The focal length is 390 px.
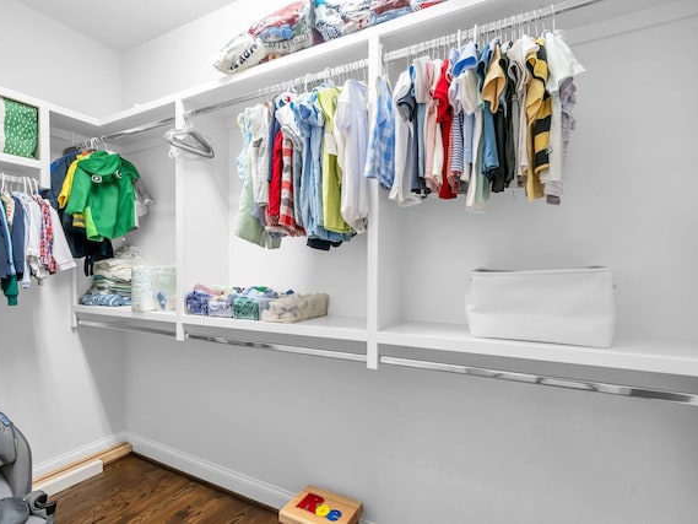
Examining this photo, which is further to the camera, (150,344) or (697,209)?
(150,344)

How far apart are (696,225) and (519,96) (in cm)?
70

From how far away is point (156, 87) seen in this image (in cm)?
253

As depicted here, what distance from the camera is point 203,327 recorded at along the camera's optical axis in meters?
2.11

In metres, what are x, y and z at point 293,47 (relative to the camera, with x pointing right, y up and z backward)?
(-0.24, 0.91, -1.64)

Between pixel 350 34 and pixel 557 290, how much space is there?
119cm

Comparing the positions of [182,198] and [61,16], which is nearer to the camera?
[182,198]

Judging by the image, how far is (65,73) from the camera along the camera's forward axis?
2.37 m

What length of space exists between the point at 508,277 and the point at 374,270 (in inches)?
17.7

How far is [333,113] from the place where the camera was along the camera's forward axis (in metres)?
1.43

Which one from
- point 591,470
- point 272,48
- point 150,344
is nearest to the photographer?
point 591,470

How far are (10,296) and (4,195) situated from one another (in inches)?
18.6

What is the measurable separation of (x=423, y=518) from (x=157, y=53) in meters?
3.08

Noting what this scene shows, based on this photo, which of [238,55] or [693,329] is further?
[238,55]

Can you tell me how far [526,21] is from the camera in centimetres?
123

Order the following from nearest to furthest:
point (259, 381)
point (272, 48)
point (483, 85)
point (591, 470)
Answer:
1. point (483, 85)
2. point (591, 470)
3. point (272, 48)
4. point (259, 381)

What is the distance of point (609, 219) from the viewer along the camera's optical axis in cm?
134

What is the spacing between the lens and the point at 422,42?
1459 mm

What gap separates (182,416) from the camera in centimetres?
238

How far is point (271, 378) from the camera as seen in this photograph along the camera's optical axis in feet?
6.76

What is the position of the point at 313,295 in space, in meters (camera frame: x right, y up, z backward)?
(-0.17, -0.15, -1.77)

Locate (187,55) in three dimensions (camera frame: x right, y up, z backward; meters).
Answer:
(-1.02, 1.30, -2.41)

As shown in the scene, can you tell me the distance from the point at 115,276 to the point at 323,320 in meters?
1.44
